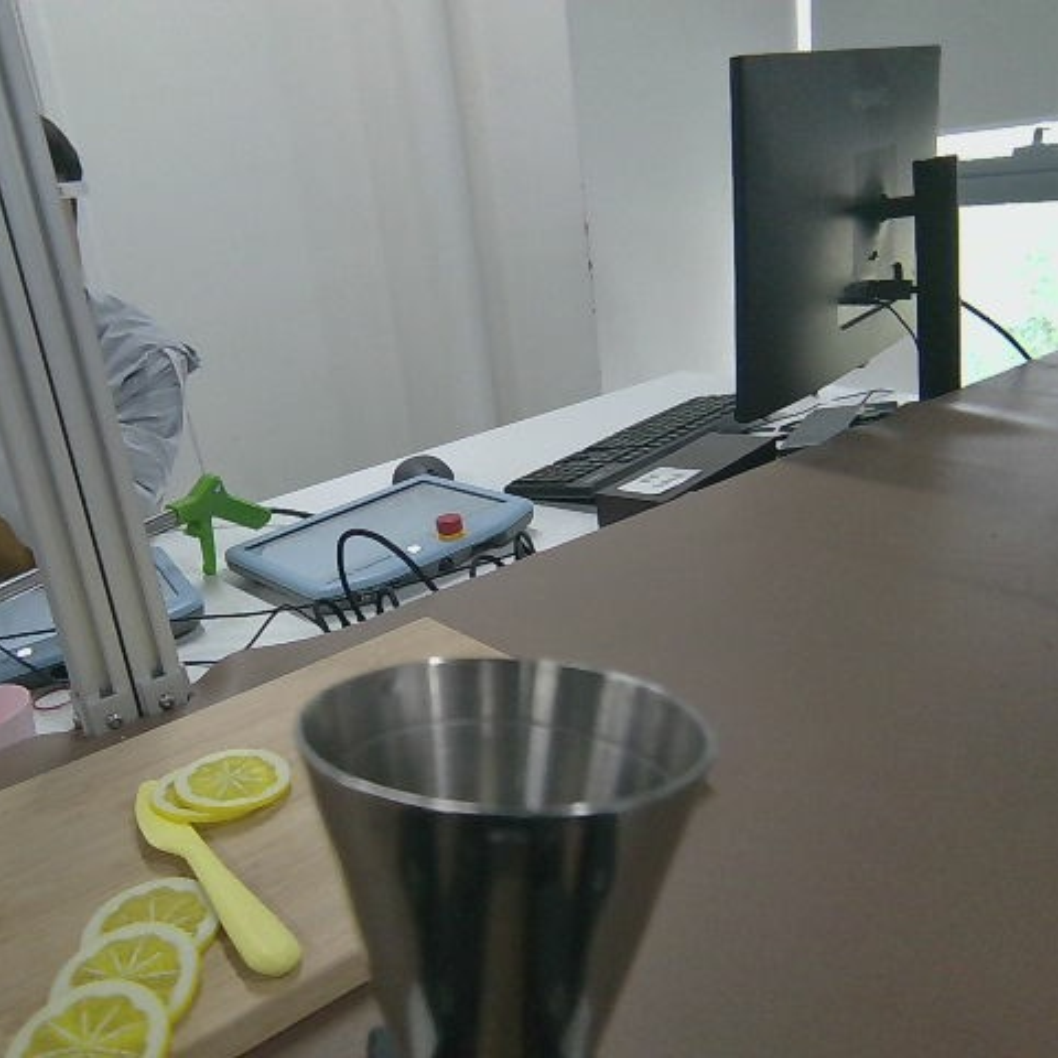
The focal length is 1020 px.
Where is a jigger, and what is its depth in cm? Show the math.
Pixel: (508, 913)
Opposite edges: (338, 858), (668, 858)
Size in pixels = 668 - 338 = 330 px
Actual size: about 3.7 cm
Depth = focal length * actual size / size in pixels = 1020 * 3.7 / 330 = 11.4 cm
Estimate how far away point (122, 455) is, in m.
0.59
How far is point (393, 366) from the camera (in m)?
2.94
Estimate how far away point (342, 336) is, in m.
2.84
